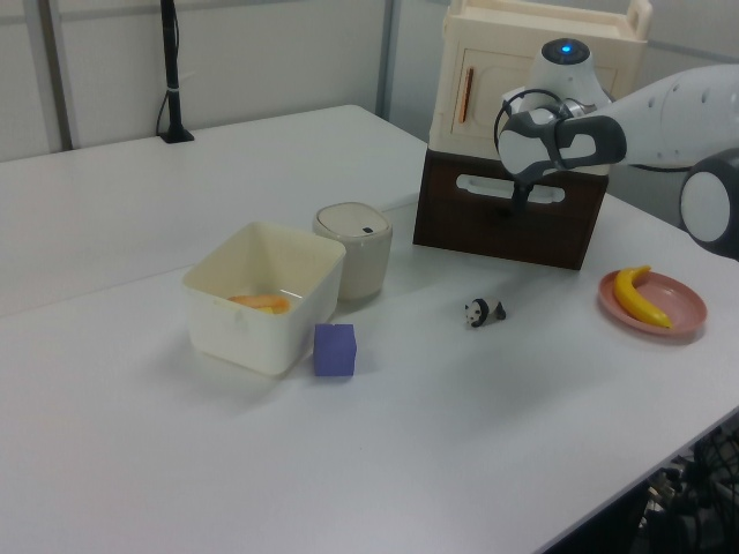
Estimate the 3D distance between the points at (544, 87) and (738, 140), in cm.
38.0
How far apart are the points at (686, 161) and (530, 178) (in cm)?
25.9
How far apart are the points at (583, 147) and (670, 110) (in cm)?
12.6
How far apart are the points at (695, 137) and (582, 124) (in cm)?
15.7
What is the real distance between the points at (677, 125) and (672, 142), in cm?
2.3
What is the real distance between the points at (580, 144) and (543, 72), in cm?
19.6
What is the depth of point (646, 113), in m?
0.806
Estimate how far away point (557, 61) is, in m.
1.008
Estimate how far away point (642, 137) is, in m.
0.817
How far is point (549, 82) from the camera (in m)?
1.029
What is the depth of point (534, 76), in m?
1.048
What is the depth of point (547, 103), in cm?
105.8
